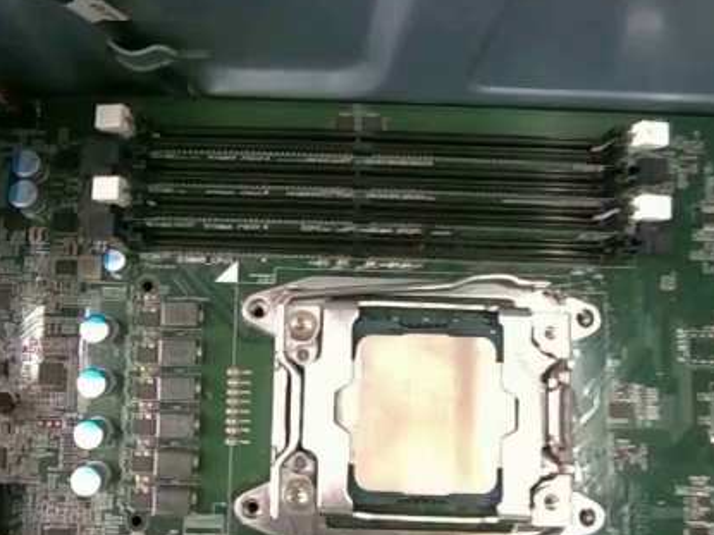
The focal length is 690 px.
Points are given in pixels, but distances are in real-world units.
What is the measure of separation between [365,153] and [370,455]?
8.6 centimetres

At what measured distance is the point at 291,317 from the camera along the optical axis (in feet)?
0.616

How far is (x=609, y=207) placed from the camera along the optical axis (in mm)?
202

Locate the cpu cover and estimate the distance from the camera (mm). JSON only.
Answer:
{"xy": [308, 398], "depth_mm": 185}

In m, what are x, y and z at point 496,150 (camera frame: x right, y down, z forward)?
(0.040, -0.034, 0.205)

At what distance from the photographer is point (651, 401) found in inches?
7.91

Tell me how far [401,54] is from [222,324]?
88mm

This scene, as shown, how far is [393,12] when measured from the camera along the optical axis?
0.548 feet

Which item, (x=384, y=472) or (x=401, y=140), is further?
(x=401, y=140)

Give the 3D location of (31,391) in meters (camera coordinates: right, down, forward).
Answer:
(-0.092, 0.035, 0.183)

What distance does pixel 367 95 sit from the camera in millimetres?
207

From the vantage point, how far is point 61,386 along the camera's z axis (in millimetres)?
184

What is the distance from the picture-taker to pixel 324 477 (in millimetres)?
181

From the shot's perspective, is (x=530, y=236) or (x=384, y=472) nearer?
(x=384, y=472)

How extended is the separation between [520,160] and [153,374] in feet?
0.403

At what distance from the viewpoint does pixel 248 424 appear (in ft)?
0.616

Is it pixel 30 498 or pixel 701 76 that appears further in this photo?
pixel 701 76

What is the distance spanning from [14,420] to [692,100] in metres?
0.216
